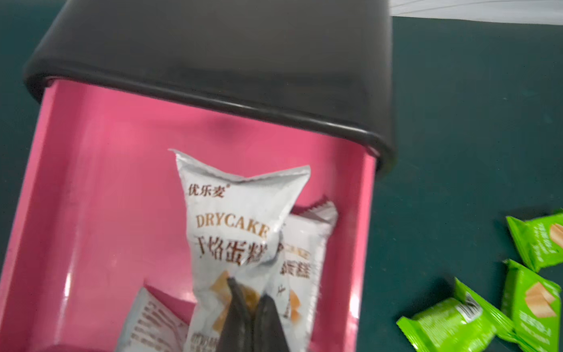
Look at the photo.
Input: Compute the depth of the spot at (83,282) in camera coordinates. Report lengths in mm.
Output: 146
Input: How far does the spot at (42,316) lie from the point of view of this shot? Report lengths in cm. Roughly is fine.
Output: 14
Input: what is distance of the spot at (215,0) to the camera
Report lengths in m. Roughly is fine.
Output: 0.14
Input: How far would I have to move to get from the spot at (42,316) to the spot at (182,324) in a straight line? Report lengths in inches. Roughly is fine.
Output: 3
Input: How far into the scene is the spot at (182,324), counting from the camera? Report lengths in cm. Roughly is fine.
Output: 15
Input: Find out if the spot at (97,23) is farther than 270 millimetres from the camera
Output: No
